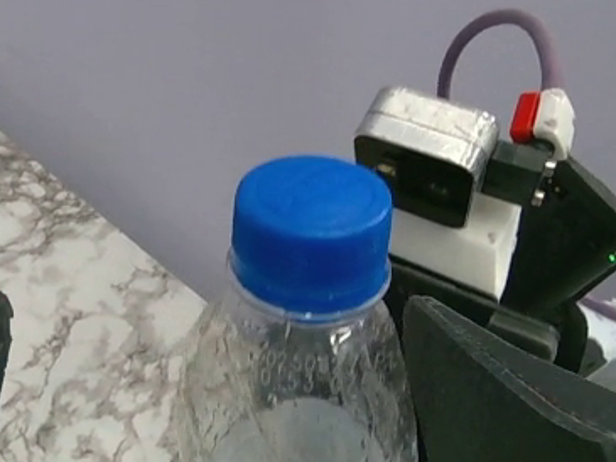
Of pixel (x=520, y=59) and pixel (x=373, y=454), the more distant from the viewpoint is pixel (x=520, y=59).
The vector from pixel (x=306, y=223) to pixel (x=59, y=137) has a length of 748 millimeters.
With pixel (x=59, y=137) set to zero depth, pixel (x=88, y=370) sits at -188 millimeters.
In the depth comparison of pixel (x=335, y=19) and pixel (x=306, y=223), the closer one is pixel (x=306, y=223).
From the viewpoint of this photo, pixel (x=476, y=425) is 108 millimeters away.
